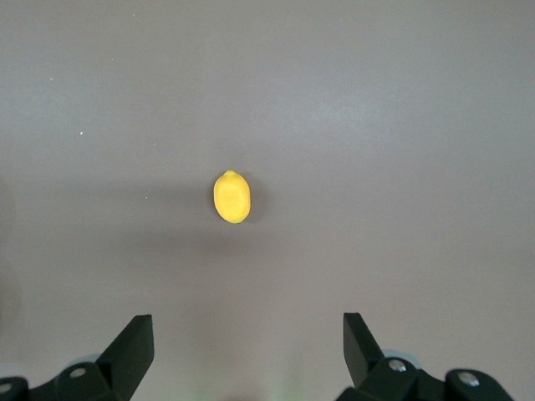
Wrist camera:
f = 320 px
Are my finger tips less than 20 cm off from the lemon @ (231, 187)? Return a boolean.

False

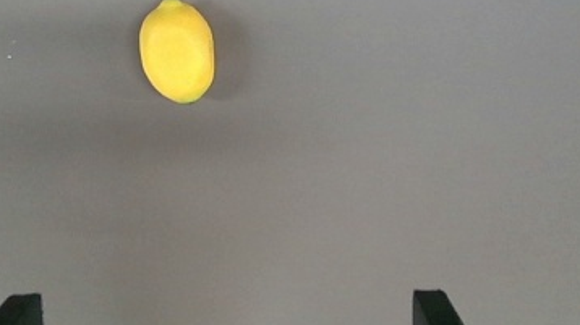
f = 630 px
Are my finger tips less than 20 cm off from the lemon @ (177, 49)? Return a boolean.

False

